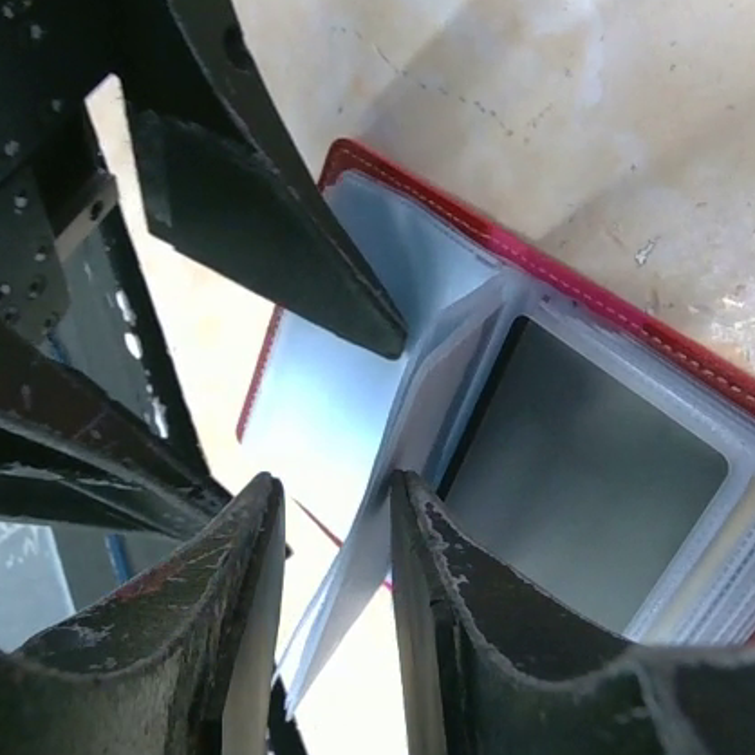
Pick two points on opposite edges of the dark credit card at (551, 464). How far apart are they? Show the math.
Physical size ≈ 5.1 cm
Opposite edges: (477, 413), (677, 550)
Size in pixels = √((677 - 477)² + (550 - 413)²) = 242 px
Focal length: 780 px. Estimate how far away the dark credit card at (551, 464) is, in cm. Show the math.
Distance from the camera = focal length · physical size / size in pixels = 780 · 5.1 / 242 = 16.4 cm
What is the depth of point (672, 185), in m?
0.155
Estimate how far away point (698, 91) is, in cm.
14.9
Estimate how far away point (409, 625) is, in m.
0.113
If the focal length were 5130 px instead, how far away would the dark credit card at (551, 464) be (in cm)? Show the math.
Distance from the camera = focal length · physical size / size in pixels = 5130 · 5.1 / 242 = 108.1 cm
